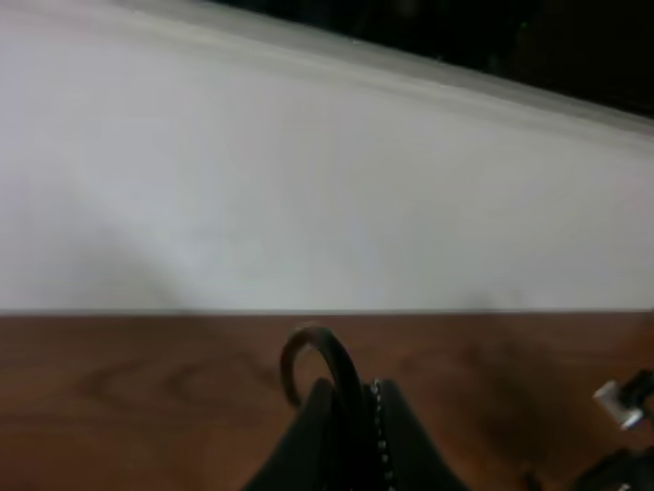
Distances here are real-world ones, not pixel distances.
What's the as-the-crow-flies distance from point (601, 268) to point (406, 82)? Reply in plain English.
It's about 573 mm.
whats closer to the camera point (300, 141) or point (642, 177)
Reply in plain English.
I'd say point (300, 141).
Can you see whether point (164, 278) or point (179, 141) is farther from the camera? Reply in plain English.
It would be point (164, 278).
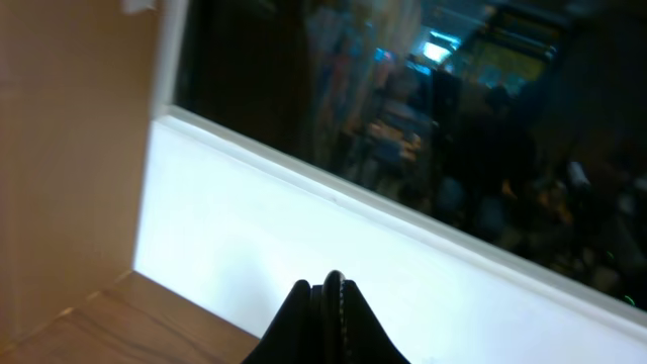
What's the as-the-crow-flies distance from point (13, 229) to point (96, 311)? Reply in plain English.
It's about 252 mm.
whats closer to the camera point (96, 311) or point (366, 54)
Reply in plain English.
I'd say point (366, 54).
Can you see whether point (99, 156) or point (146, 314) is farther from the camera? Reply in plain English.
It would be point (146, 314).
